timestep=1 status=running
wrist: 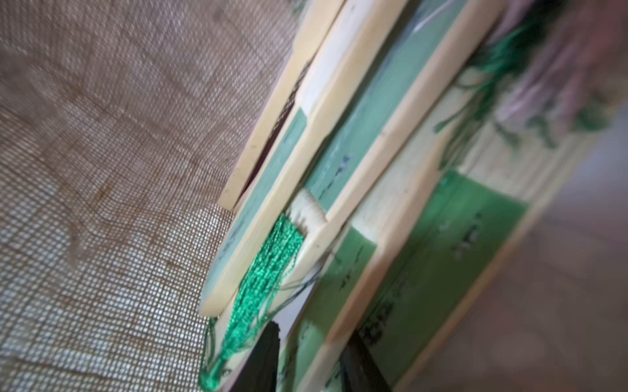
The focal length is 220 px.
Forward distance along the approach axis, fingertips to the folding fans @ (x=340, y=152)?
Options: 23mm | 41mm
23mm
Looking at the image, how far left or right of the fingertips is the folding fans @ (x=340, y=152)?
Right: 12mm
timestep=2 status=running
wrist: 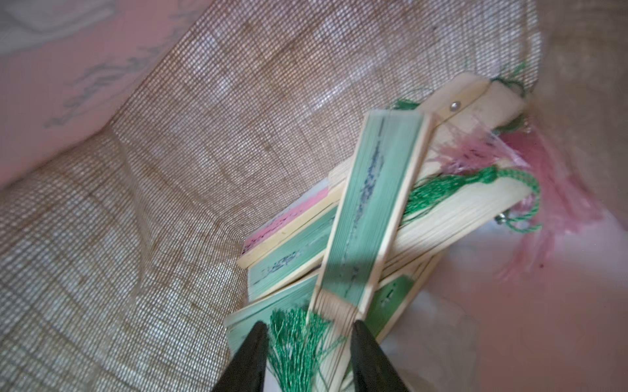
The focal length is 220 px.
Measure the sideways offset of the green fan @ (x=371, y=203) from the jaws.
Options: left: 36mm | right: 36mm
right: 36mm
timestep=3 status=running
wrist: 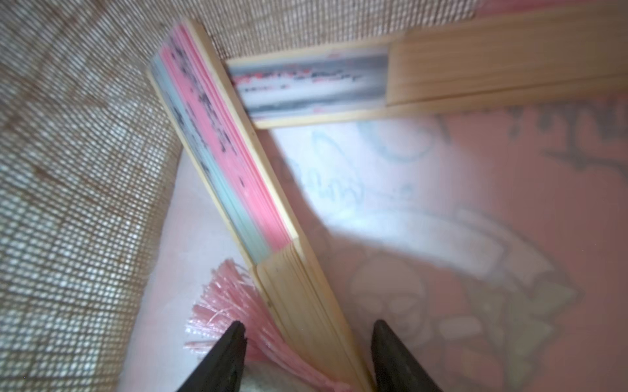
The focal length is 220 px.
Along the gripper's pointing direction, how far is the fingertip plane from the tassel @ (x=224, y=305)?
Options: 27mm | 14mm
14mm
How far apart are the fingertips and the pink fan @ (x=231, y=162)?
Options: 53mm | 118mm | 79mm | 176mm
79mm
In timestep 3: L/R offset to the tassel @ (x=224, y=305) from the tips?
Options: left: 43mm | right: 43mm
left: 43mm
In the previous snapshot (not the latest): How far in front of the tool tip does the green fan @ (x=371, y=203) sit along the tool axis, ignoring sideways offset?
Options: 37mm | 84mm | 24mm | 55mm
55mm
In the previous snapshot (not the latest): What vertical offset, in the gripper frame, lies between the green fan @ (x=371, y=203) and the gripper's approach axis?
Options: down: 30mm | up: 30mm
up: 30mm
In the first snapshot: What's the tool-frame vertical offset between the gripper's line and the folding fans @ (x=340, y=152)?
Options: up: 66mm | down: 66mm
up: 66mm
